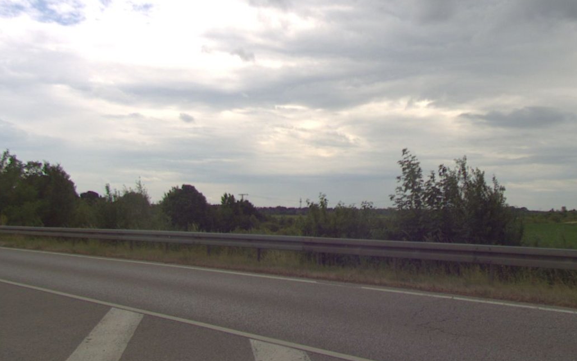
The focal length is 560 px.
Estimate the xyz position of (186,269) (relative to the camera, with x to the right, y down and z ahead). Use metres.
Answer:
(-2.34, 2.01, 13.13)

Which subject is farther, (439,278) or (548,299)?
(439,278)

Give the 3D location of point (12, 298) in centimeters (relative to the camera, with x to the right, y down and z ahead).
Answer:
(-448, 187, 931)

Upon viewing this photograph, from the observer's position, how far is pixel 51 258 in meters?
17.1

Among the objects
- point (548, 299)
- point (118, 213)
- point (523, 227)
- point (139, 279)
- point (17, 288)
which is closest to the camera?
point (548, 299)

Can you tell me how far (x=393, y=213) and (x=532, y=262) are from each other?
551 cm

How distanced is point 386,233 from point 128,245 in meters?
11.6

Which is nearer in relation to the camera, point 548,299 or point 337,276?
point 548,299

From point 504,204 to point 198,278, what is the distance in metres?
7.13

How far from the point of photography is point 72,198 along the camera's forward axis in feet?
122

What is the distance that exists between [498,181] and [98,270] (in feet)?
32.4

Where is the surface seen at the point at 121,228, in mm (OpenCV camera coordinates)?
(-6210, 1731, 21313)

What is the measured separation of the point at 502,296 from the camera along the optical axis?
8252mm

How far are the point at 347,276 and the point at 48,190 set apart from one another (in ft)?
109

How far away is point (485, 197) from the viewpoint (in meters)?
13.0

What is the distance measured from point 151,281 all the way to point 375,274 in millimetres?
4308

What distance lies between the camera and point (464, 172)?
13.7 metres

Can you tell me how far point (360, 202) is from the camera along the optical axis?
13520 mm

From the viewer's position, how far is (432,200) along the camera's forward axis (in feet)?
41.4

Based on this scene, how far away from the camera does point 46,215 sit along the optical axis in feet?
118

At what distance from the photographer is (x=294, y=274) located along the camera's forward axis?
1145cm

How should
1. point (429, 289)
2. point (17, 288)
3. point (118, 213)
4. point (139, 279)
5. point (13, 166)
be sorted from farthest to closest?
1. point (13, 166)
2. point (118, 213)
3. point (139, 279)
4. point (17, 288)
5. point (429, 289)

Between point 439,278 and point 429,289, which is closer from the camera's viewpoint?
point 429,289
